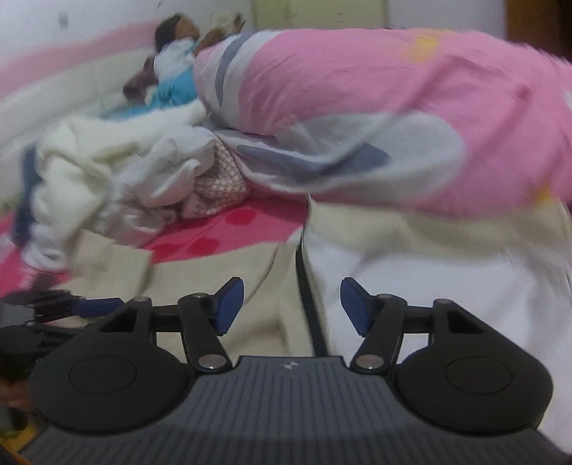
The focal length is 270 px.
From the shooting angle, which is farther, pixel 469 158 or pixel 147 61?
pixel 147 61

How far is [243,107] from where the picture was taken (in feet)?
1.306

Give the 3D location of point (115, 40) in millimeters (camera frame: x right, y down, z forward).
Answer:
(-895, -937, 897)

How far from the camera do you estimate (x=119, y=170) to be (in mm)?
347

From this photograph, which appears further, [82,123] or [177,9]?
[177,9]

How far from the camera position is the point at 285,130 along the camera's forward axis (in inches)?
14.24

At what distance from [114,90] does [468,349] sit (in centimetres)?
145.6

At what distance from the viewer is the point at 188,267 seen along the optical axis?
0.339 m

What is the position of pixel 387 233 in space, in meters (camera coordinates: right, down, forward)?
(0.124, 0.012, 0.330)

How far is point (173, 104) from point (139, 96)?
50.7 cm

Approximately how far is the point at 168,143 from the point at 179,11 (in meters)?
1.566

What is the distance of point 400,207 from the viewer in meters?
0.325

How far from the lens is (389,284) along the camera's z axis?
29.2cm

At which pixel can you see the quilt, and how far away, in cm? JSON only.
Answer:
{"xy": [393, 107], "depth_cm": 29.4}

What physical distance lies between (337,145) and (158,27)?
1.428m

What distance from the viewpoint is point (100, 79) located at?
2.920ft

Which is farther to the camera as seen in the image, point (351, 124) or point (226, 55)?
point (226, 55)

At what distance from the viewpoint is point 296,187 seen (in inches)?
15.29
